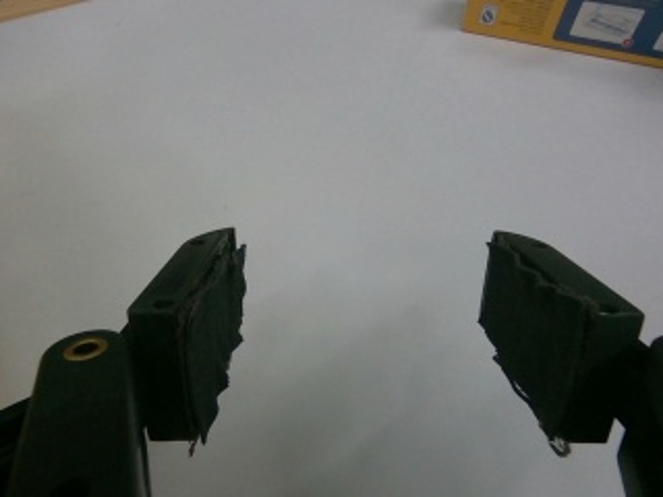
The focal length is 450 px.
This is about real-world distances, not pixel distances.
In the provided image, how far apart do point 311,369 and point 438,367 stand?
47 millimetres

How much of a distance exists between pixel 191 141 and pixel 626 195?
0.752 feet

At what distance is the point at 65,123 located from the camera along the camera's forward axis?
25.4 centimetres

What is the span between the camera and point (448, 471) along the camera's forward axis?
0.479 ft

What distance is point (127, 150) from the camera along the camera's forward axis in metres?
0.24

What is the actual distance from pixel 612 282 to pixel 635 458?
0.15 metres

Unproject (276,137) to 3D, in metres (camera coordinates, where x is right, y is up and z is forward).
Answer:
(-0.031, 0.062, 0.250)

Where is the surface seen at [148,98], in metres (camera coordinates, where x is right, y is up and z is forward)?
(-0.112, 0.092, 0.272)

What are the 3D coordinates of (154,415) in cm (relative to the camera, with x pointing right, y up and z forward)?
(-2.9, -2.7, 7.2)

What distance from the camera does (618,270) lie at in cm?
19.9

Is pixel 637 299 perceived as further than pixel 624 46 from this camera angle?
No

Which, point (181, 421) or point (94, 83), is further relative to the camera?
point (94, 83)

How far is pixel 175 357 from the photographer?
69 millimetres

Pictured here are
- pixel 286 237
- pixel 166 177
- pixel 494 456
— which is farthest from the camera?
pixel 166 177

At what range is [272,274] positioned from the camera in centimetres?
19.2

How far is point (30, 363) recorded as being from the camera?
0.537ft

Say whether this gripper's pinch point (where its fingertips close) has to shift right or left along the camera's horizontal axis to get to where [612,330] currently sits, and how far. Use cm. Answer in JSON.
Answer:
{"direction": "right", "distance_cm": 3.7}

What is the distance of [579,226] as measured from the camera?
0.21m

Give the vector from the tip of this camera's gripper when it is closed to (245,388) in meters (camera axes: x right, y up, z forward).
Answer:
(-0.038, -0.043, 0.047)

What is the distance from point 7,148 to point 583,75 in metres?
0.35

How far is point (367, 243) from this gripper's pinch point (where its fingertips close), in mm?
92

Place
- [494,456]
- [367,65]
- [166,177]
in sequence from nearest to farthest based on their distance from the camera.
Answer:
[494,456] → [166,177] → [367,65]

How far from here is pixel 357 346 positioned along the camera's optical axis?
172 mm

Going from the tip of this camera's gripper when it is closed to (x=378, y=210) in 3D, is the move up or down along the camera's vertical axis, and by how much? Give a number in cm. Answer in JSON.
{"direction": "up", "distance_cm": 2.6}

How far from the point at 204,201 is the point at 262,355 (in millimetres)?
87

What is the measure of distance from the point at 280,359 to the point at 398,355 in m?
0.04

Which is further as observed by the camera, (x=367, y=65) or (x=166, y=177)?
(x=367, y=65)
